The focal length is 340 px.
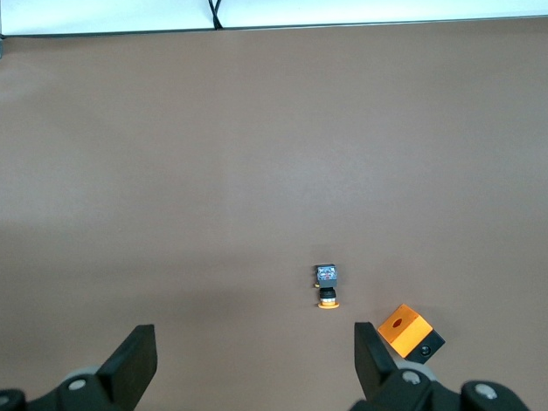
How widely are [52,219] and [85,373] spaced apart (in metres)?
0.636

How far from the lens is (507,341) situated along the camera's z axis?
2.098ft

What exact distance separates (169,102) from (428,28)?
51.7cm

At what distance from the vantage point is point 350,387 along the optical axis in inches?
25.09

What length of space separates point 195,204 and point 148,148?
0.138 m

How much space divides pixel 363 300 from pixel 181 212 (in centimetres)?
38.2

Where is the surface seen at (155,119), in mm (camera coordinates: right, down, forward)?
(-224, -163, 639)

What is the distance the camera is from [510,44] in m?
0.646

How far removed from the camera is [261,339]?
63.6cm

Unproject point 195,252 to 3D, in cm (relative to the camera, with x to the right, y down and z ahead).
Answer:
(-14.8, 8.9, 63.8)

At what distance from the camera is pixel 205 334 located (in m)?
0.636

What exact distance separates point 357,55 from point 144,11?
0.412 metres

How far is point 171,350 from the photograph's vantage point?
2.083 ft

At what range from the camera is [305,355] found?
63.7 cm

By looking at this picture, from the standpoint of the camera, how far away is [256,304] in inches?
25.09

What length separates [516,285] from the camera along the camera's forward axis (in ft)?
2.101

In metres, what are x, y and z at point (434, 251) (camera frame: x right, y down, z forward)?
(0.307, 0.089, 0.640)

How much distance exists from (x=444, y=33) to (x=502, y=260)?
1.487 ft
